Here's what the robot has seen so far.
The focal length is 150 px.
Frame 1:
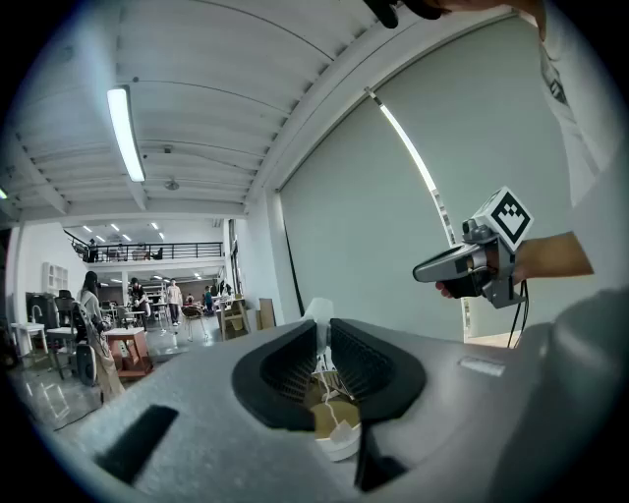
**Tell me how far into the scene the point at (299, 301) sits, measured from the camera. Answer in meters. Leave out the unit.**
1.9

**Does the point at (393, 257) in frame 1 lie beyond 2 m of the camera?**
nope

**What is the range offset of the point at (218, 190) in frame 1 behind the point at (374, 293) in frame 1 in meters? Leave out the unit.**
1.1

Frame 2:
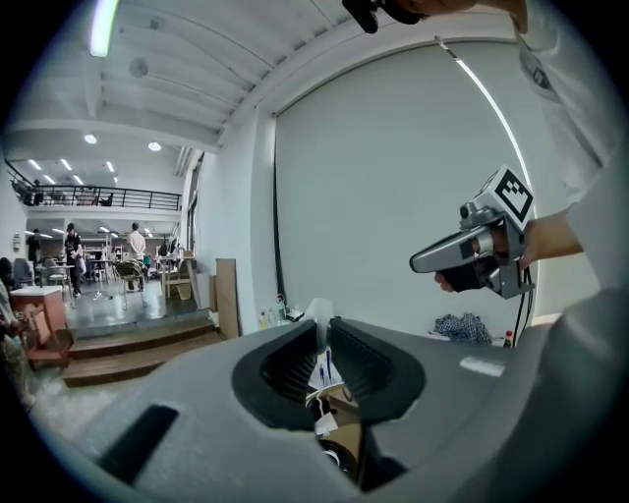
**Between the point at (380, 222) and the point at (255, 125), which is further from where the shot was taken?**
point at (255, 125)

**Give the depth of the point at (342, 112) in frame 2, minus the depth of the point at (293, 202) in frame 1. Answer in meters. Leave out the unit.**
-1.0

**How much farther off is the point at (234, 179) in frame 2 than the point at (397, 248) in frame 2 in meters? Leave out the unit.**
0.6

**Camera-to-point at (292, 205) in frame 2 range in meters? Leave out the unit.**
1.2

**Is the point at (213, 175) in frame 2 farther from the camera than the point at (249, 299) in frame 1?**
nope

